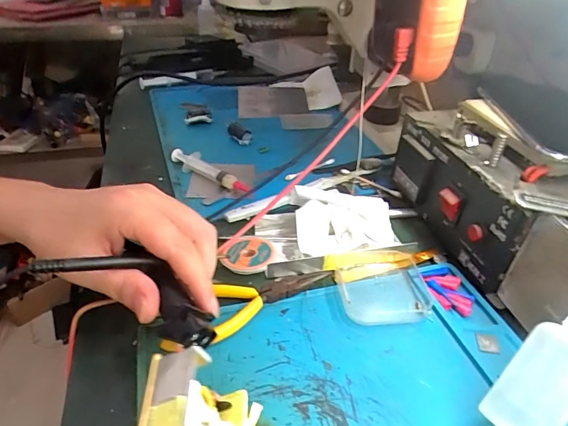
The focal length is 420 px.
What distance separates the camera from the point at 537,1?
21.88 inches

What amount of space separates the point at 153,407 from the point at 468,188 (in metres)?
0.26

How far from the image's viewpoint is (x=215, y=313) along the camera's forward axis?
25.7cm

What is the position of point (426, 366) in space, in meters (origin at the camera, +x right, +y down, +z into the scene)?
(0.091, 0.098, 0.265)

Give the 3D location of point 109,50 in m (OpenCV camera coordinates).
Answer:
(-0.369, -0.343, 0.876)

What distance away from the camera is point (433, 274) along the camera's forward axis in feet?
1.08

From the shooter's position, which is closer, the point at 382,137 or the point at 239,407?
the point at 239,407

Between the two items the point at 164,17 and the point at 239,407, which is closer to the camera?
the point at 239,407

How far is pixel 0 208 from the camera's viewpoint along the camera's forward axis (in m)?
0.27

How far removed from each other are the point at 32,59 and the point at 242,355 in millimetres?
1313

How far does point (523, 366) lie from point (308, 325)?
12.9 cm

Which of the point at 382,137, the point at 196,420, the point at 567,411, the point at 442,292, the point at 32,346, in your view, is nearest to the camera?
the point at 196,420

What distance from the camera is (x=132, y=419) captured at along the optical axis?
233 millimetres

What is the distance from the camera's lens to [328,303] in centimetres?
30.5

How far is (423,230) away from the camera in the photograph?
383 millimetres

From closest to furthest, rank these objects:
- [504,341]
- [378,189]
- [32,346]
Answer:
[504,341], [378,189], [32,346]

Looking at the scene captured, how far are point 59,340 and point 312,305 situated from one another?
111.2 cm

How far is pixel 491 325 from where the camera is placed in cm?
28.9

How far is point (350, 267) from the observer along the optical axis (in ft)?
1.10

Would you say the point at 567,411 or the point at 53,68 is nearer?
the point at 567,411

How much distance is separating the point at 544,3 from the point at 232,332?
590 mm

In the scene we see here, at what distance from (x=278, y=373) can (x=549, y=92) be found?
0.49 meters

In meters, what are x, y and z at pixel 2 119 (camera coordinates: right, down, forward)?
(-0.712, -0.236, 1.049)
